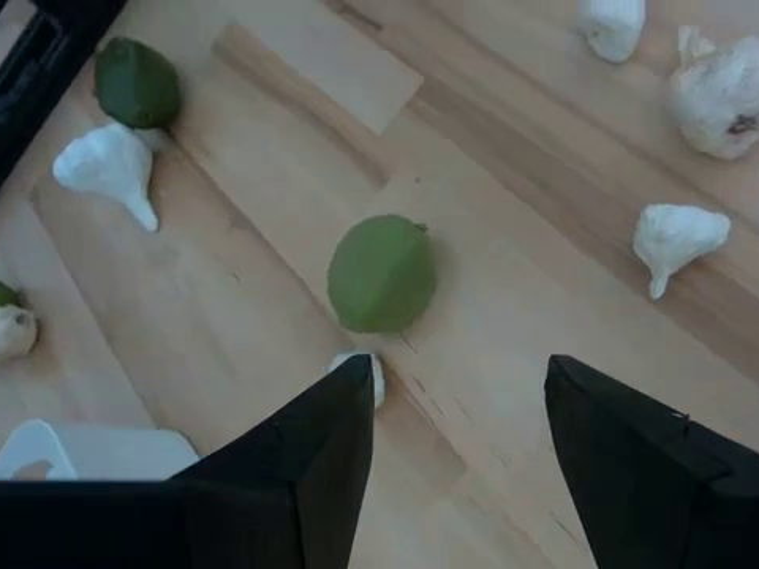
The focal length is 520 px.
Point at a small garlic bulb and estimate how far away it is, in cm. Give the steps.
Pixel: (731, 84)
Edges: (720, 156), (738, 42)
Span in the image = sqrt((738 - 720)^2 + (156 - 42)^2) = 115 px
Physical span ≈ 4.2 cm
Distance = focal length * physical span / span in the image = 520 * 4.2 / 115 = 19.0 cm
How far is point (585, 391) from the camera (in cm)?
8.6
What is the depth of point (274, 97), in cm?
34.1
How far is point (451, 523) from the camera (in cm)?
23.8
